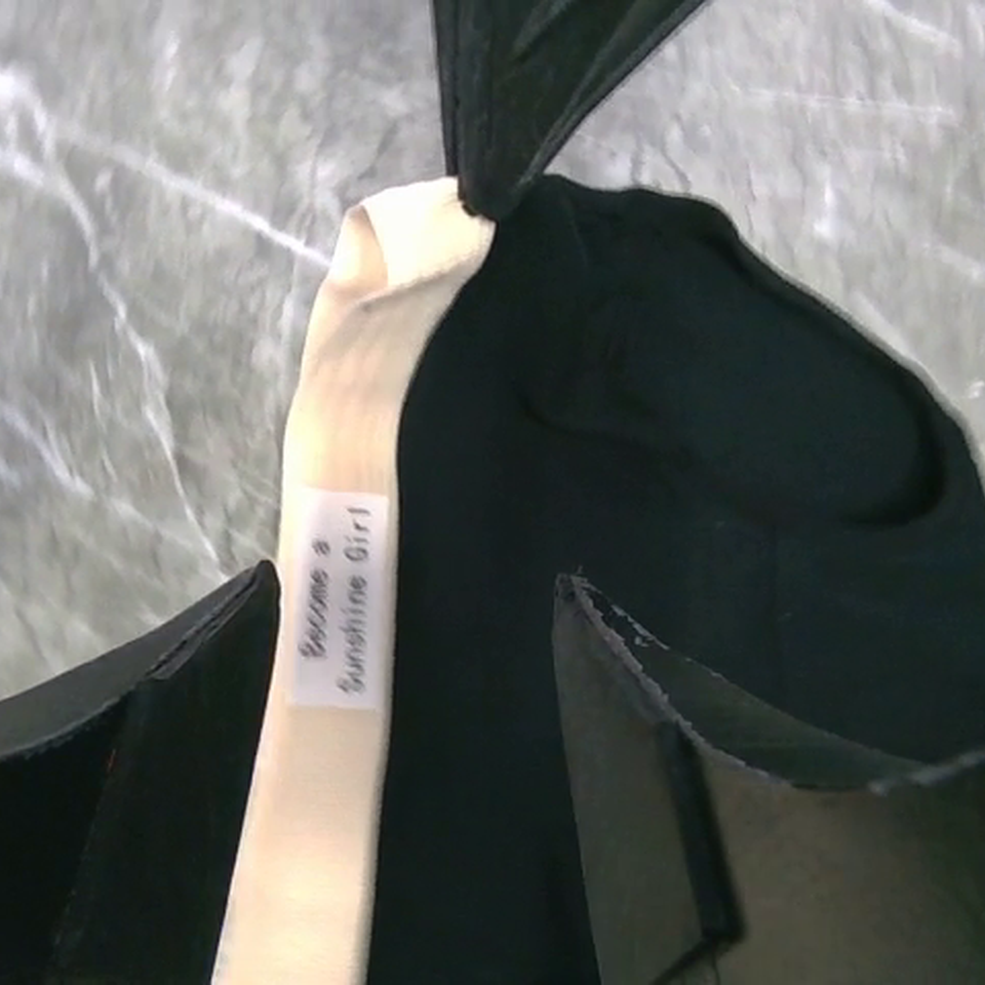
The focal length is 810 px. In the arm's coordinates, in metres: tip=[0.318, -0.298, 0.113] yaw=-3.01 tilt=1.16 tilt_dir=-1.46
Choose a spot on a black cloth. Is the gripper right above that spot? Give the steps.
Black cloth: pixel (639, 415)
Where the gripper would land: (414, 643)
Gap right in the image ≈ 0.072 m
Gap up in the image ≈ 0.075 m
Image right, in the arm's axes = (cos(yaw), sin(yaw)) = (cos(-3.01), sin(-3.01)) = (-0.991, -0.131)
Image up, in the arm's axes = (-sin(yaw), cos(yaw)) = (0.131, -0.991)
Move = gap right · image right + gap up · image up = 0.072 · (-0.991, -0.131) + 0.075 · (0.131, -0.991) = (-0.062, -0.084) m
New position = tip + move = (0.318, -0.298) + (-0.062, -0.084) = (0.256, -0.382) m
Distance to move = √((-0.062)² + (-0.084)²) = 0.104 m
Lined up (within 0.02 m)? 0.104 ≥ 0.02, so no
